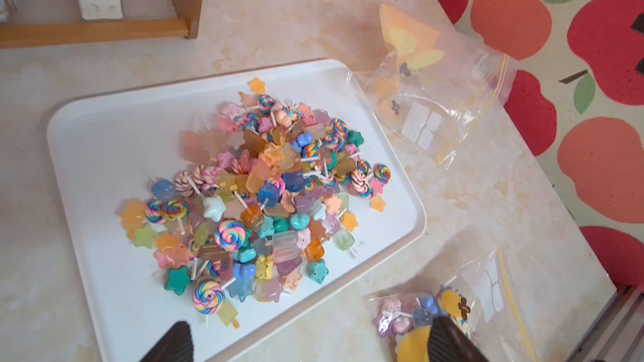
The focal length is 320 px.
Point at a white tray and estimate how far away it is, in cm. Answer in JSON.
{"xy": [112, 135], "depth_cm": 32.0}
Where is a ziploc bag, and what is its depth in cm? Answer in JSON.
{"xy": [467, 292], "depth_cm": 36.6}
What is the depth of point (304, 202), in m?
0.349
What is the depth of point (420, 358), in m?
0.325
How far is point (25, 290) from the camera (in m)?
0.252
